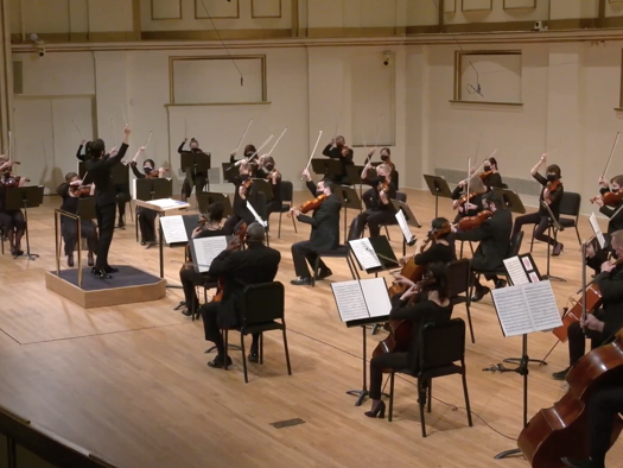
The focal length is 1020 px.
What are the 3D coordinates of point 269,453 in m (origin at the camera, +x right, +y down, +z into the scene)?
(-0.27, 1.44, 6.73)

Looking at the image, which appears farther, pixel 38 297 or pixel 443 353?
pixel 38 297

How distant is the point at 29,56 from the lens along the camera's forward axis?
18007 millimetres

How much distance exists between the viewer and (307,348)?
357 inches

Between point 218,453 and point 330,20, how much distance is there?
44.0 feet

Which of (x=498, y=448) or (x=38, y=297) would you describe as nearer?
(x=498, y=448)

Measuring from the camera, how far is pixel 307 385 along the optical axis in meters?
8.09

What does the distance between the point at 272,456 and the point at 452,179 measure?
1262 cm

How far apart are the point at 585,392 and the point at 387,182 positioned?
7.07 meters

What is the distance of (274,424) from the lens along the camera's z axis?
23.8 ft

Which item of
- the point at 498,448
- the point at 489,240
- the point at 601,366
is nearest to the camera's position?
the point at 601,366

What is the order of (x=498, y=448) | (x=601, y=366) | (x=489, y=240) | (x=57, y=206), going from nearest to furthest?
1. (x=601, y=366)
2. (x=498, y=448)
3. (x=489, y=240)
4. (x=57, y=206)

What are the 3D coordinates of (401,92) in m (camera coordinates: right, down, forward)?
(1.72, -2.71, 19.48)

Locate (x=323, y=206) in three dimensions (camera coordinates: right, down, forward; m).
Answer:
(0.13, -0.31, 11.17)

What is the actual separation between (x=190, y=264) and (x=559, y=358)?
3.48 meters

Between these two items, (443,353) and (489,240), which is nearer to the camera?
(443,353)

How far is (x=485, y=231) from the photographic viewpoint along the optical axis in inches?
391

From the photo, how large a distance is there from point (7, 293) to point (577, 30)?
375 inches

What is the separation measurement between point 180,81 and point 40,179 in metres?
3.11

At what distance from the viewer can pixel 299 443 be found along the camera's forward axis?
6882 millimetres

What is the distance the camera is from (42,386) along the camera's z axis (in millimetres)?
8110

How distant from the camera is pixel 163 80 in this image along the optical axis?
61.3 feet

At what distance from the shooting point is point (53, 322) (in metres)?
9.95
